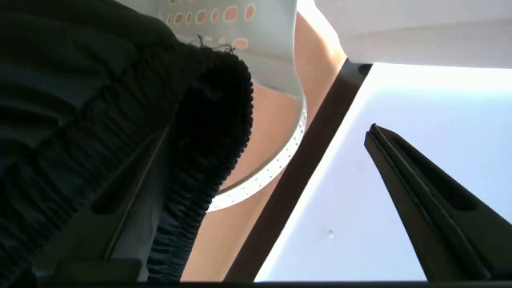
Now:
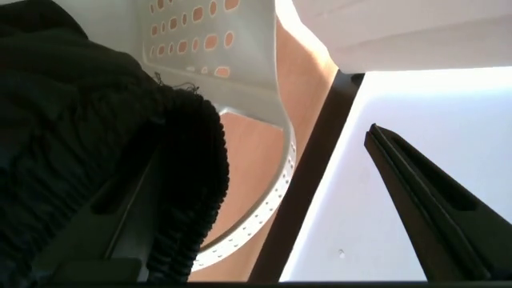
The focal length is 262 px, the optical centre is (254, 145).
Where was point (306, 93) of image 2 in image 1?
[313, 78]
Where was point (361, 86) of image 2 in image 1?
[367, 77]
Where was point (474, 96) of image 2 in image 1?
[475, 96]
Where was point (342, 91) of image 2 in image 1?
[348, 80]
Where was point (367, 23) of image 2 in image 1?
[381, 14]
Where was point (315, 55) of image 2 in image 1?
[326, 42]
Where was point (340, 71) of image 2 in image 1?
[348, 60]
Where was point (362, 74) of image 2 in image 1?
[369, 65]
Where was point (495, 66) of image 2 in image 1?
[500, 68]
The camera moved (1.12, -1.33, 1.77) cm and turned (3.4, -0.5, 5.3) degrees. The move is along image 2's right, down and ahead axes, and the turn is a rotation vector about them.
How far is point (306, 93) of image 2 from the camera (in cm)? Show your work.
Match in image 1: (313, 78)
Lens distortion: small
With the camera's turn undone = (313, 78) rotated by (-3.4, 0.5, -5.3) degrees = (309, 89)
Shift in y = 89 - 93 = -4 px, too small to triangulate
Estimated depth ~ 76.5 cm
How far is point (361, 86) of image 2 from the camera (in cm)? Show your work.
Match in image 1: (367, 77)
Lens distortion: small
With the camera's turn undone = (367, 77) rotated by (-3.4, 0.5, -5.3) degrees = (362, 83)
Shift in y = 83 - 86 = -3 px, too small to triangulate
Estimated depth ~ 73.6 cm
